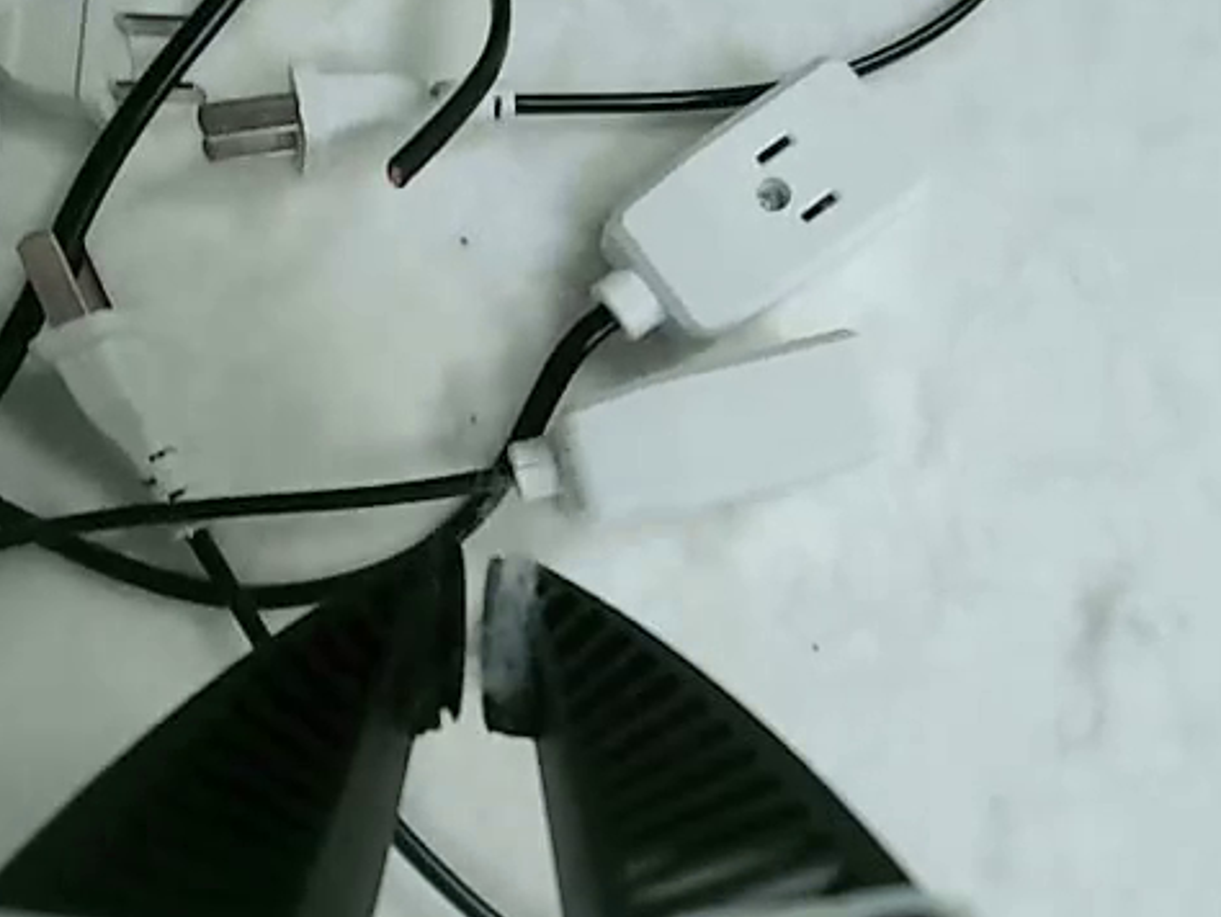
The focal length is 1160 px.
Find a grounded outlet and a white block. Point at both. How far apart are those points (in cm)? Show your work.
Grounded outlet: pixel (766, 207), depth ~ 19.6 cm
White block: pixel (709, 439), depth ~ 18.8 cm
Gap across the image ~ 4.1 cm
Depth gap = 19.6 - 18.8 = 0.8 cm
Distance = sqrt(gap across the image**2 + depth gap**2) = sqrt(4.1**2 + 0.8**2) = 4.2 cm
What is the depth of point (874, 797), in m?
0.193
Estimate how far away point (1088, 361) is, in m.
0.212
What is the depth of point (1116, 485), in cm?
20.7
